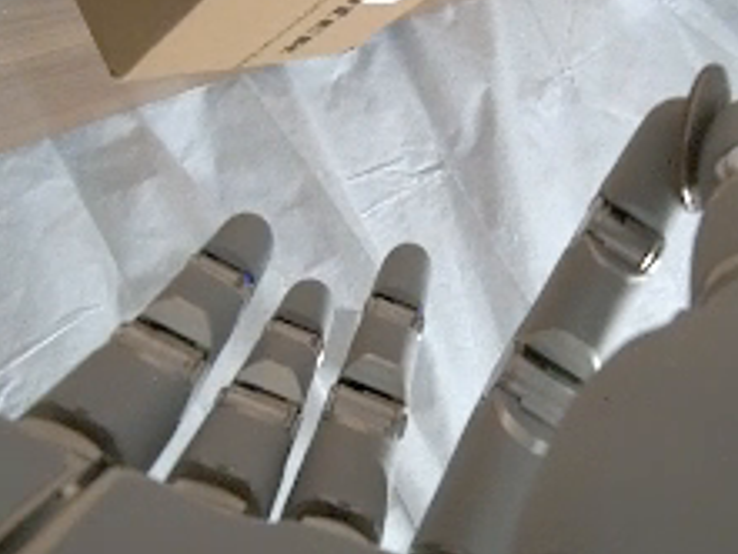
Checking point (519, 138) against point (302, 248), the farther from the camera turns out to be point (519, 138).
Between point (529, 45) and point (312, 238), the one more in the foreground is point (312, 238).
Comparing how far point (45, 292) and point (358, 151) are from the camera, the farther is point (358, 151).
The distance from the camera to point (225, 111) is 0.695 m.
